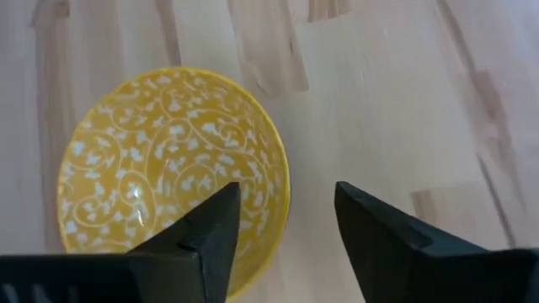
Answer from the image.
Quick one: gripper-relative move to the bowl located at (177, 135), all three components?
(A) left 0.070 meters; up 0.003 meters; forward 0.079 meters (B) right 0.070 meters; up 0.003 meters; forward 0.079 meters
A
